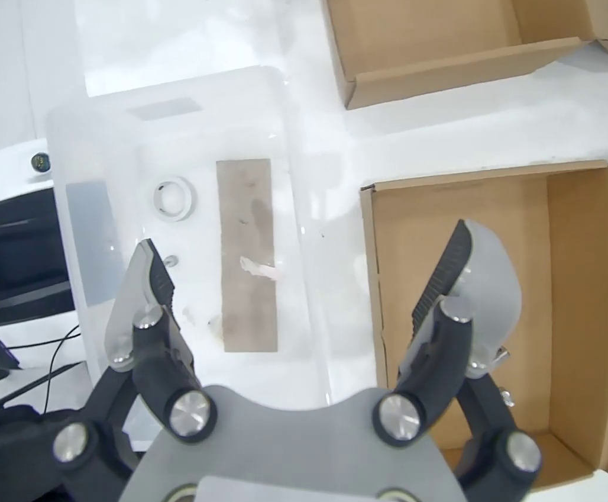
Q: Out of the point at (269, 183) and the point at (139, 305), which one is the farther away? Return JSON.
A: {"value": "point at (269, 183)"}
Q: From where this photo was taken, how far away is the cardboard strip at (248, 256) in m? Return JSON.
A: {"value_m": 0.315}
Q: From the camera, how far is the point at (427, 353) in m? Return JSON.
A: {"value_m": 0.078}
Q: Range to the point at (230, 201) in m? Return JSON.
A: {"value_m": 0.304}
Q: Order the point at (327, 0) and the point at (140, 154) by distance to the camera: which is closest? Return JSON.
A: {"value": "point at (327, 0)"}
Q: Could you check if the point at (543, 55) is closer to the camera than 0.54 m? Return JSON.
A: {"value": true}
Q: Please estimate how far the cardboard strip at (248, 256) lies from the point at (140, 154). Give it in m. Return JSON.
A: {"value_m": 0.166}
